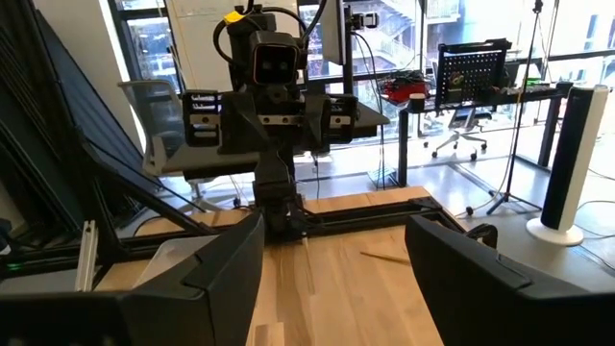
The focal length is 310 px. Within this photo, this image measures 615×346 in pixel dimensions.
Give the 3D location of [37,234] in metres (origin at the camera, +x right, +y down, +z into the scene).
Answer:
(-2.219, 0.495, 2.470)

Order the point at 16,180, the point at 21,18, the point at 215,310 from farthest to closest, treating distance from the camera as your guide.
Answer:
1. the point at 16,180
2. the point at 21,18
3. the point at 215,310

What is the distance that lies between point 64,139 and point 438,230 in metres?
0.68

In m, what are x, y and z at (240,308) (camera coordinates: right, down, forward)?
(-0.018, 0.034, 0.077)

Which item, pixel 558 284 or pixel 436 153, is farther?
pixel 436 153

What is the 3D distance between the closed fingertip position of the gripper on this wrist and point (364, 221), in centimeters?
62.4

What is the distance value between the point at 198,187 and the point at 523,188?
2750 mm

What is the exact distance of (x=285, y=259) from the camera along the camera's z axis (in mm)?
627

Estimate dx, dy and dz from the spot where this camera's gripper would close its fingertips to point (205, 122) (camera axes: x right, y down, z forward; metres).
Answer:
(-0.119, -0.069, 0.202)

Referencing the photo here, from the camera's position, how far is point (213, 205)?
2.41m

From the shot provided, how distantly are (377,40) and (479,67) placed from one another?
1559 millimetres

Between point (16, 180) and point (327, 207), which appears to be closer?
point (327, 207)

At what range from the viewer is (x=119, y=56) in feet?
9.80

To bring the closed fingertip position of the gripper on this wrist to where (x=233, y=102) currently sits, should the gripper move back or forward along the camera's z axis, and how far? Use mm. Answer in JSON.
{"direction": "forward", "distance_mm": 186}

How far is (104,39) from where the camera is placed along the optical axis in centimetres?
286.4

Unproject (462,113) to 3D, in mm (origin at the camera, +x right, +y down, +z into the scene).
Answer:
(1584, -622, 3283)

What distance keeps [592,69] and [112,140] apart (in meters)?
5.29

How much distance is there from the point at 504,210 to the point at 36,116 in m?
3.60

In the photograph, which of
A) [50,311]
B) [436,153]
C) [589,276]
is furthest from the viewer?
[436,153]

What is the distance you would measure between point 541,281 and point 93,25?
3702 millimetres

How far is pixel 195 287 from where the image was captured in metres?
0.06

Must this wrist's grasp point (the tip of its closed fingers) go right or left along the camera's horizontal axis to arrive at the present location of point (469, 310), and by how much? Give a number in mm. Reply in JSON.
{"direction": "right", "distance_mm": 26}

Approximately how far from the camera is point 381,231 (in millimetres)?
697

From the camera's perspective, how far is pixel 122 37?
121.39 inches

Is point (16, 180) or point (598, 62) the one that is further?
point (598, 62)

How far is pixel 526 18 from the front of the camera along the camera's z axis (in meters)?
3.40

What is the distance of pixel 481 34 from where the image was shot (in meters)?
3.45
